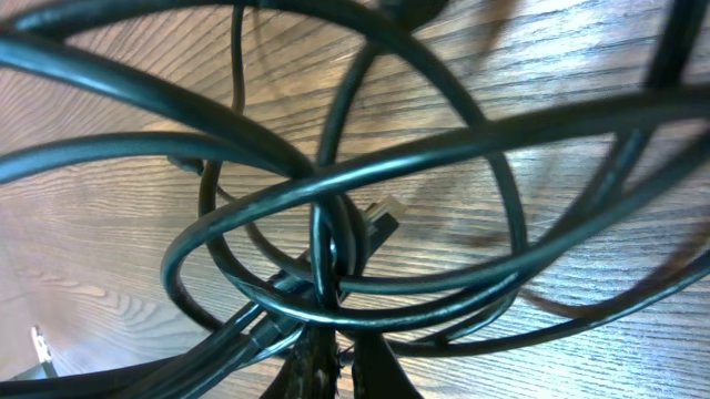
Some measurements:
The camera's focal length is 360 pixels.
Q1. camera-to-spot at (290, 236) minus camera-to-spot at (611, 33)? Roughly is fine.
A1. 11 cm

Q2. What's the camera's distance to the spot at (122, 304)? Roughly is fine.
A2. 41 cm

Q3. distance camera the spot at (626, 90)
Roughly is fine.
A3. 11 cm

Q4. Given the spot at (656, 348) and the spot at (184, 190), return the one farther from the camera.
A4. the spot at (184, 190)

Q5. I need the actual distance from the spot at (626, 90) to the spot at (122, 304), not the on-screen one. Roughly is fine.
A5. 48 cm

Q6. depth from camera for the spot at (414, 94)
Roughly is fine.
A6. 15 cm

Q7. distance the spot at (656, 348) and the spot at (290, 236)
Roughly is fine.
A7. 17 cm

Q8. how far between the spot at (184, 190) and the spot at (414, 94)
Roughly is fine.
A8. 19 cm

